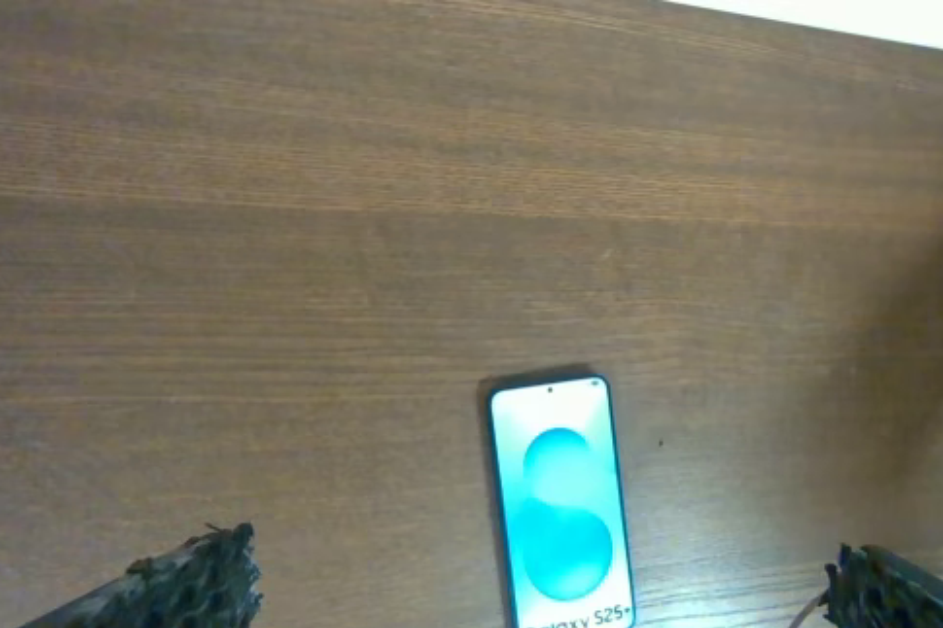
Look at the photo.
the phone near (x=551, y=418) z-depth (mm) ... 372
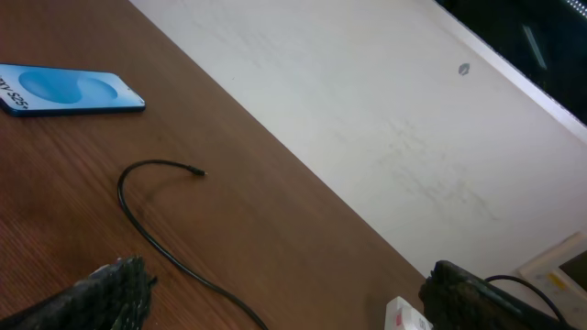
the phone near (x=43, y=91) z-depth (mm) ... 317
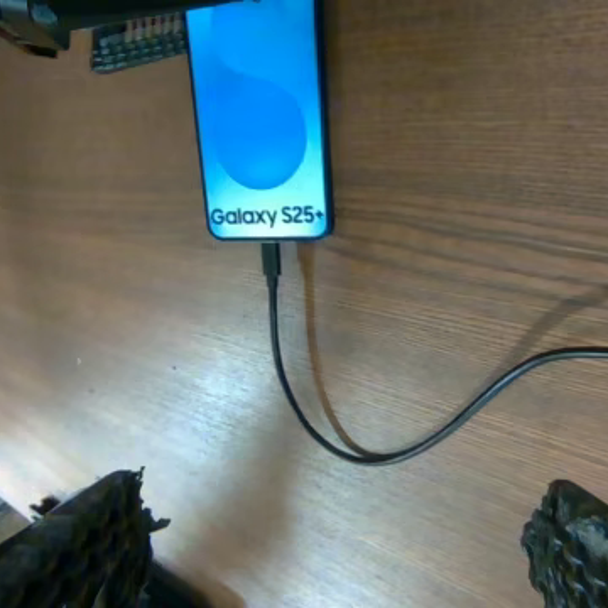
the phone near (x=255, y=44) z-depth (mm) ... 276
